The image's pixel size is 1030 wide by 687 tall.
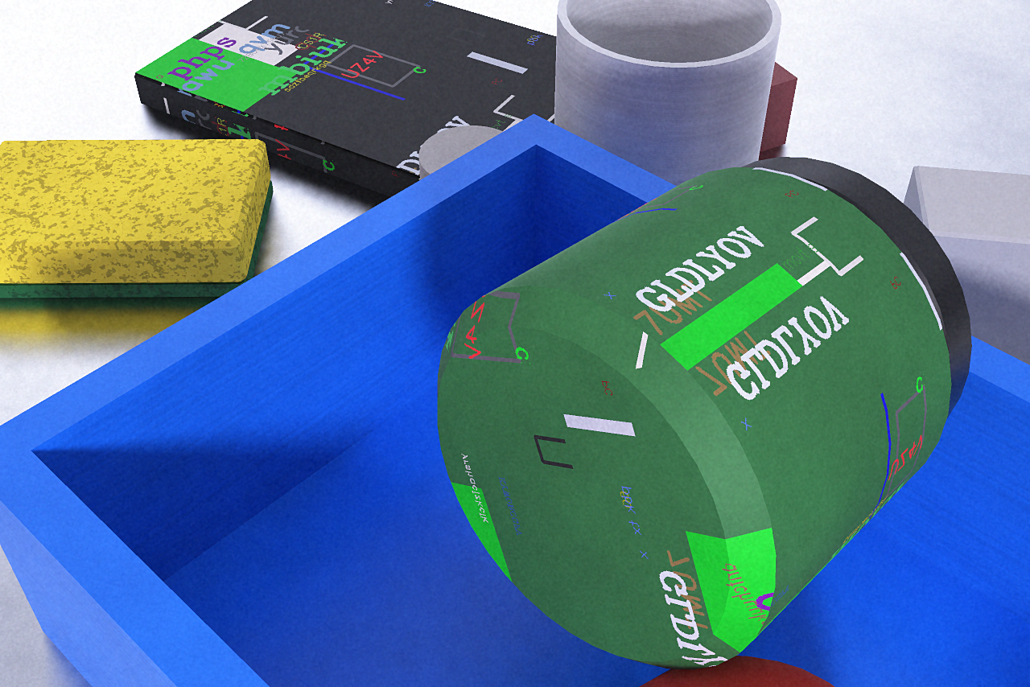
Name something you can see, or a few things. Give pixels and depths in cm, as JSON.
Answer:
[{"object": "book", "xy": [354, 80], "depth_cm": 51.0}]

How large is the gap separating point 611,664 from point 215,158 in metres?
0.250

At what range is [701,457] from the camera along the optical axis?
8.20 inches

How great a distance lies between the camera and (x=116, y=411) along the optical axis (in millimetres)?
290

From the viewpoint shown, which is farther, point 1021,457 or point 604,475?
point 1021,457

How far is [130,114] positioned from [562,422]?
359 millimetres

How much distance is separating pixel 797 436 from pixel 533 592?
77mm

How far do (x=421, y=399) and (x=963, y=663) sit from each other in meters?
0.181

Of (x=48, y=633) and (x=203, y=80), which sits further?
(x=203, y=80)

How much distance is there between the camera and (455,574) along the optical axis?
33.7 cm

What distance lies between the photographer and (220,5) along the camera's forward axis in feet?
1.943

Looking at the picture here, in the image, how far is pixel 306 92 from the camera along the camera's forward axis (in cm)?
50.3

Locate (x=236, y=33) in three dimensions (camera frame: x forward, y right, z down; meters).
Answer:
(0.541, -0.128, -0.143)

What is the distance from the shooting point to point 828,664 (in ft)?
1.035

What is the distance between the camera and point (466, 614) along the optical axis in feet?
1.073

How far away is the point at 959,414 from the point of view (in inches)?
11.97

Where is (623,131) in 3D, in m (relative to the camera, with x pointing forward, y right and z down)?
(0.394, 0.036, -0.071)

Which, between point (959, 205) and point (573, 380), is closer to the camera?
point (573, 380)
